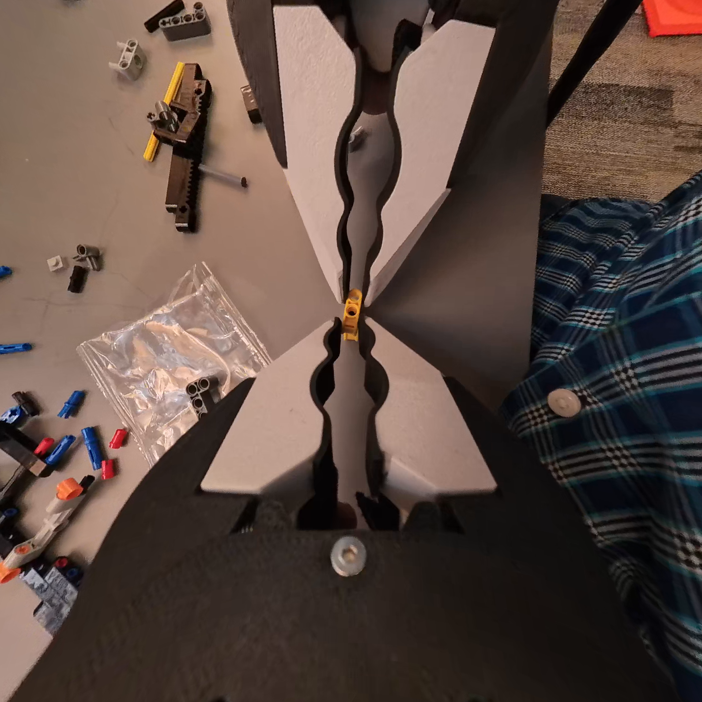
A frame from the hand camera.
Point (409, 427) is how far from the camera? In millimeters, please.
Roughly 77 mm.
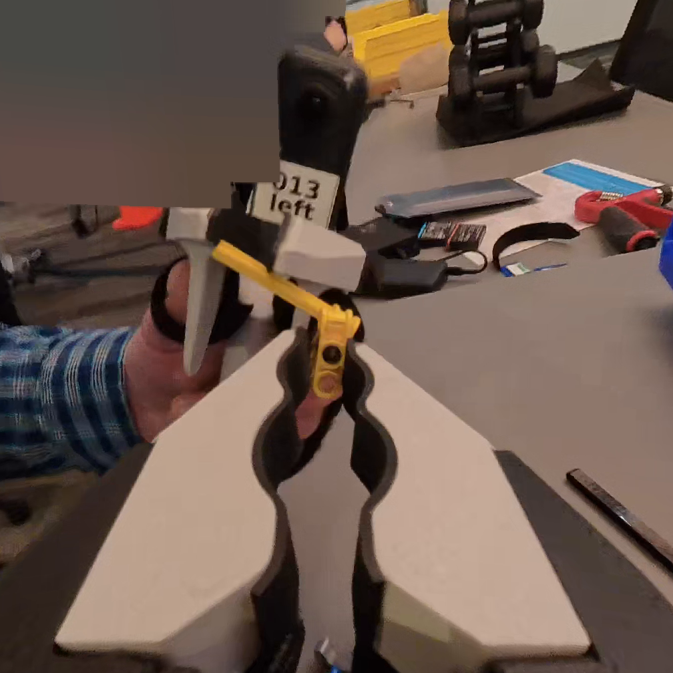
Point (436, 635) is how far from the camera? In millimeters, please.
Roughly 62 mm.
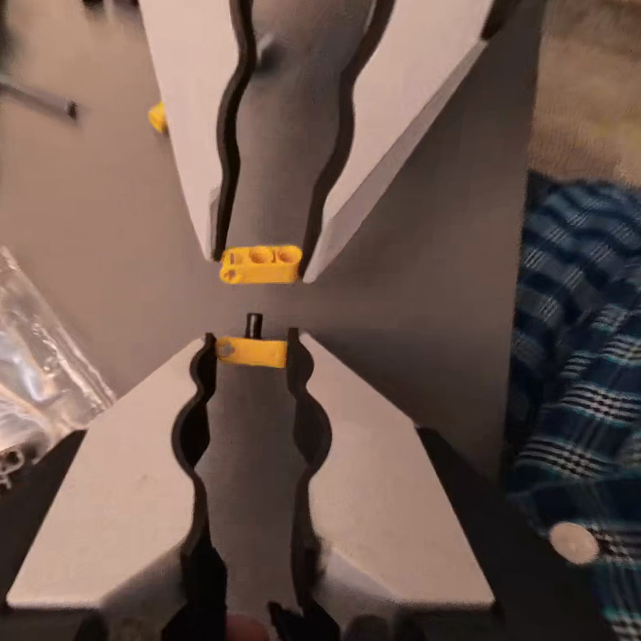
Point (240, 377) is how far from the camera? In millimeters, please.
Roughly 163 mm.
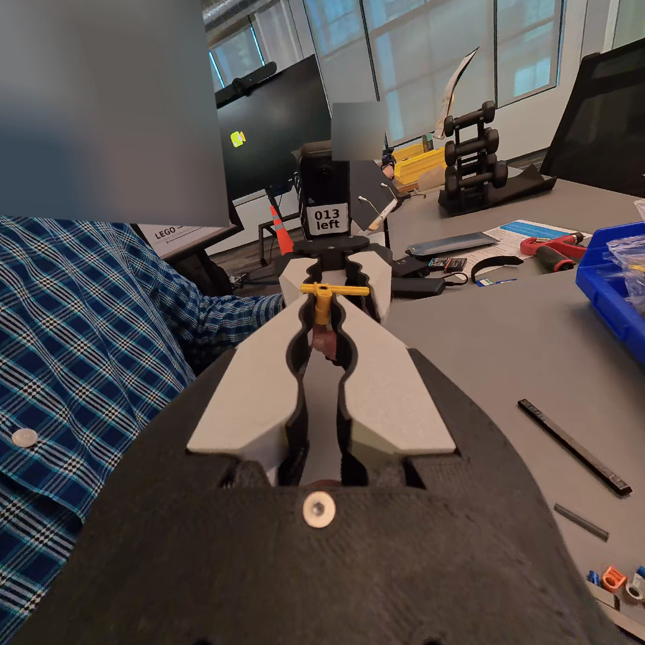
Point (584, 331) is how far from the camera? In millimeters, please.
Roughly 356 mm.
